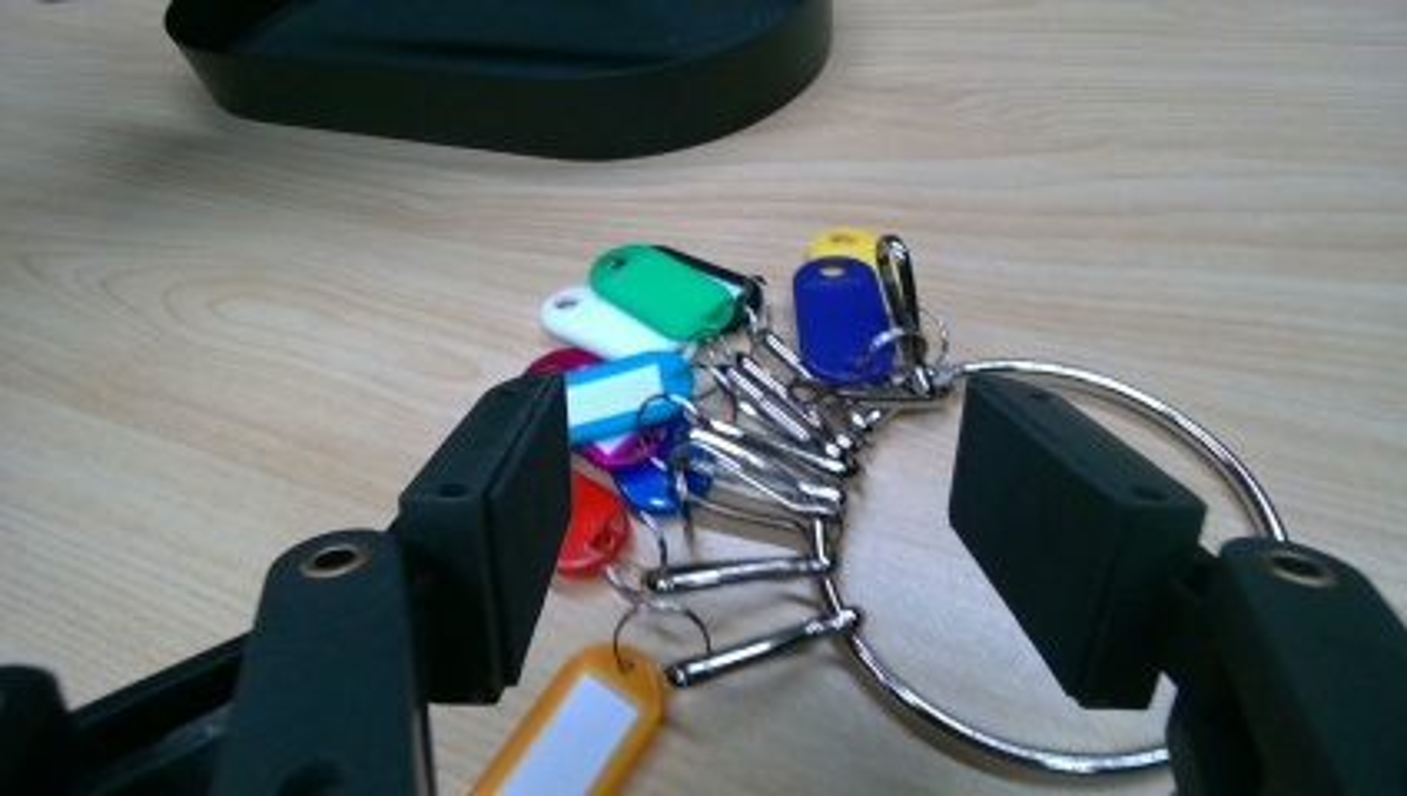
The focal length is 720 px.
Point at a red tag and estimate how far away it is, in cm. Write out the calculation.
Location: (598, 532)
Endpoints: (589, 574), (603, 485)
Size in pixels = √((603 − 589)² + (574 − 485)²) = 90 px
Real size ≈ 1.9 cm
Distance from the camera = focal length × real size ÷ size in pixels = 720 × 1.9 ÷ 90 = 15.2 cm
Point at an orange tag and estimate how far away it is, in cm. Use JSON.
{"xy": [572, 747], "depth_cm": 12.4}
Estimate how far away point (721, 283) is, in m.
0.189
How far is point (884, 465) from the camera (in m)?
0.157
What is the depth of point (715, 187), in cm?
22.9
